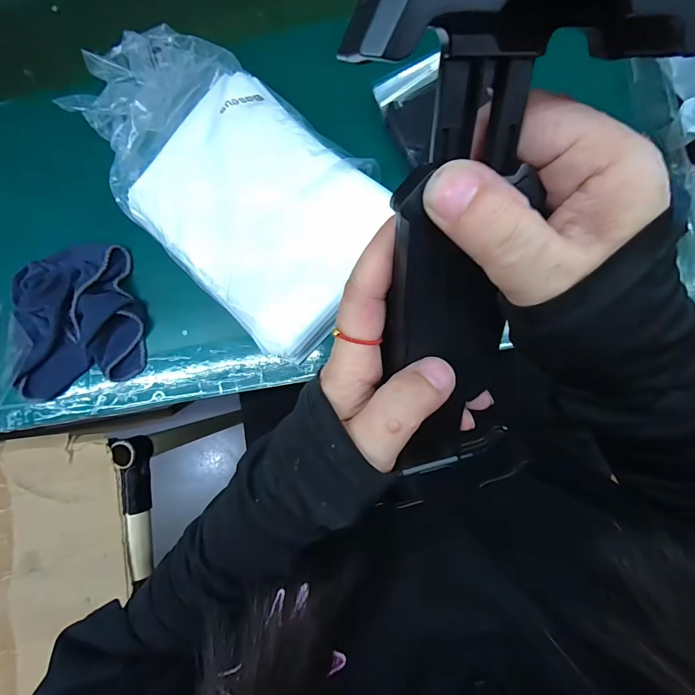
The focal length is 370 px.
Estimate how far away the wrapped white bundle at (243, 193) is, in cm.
34.1
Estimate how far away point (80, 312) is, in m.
0.352
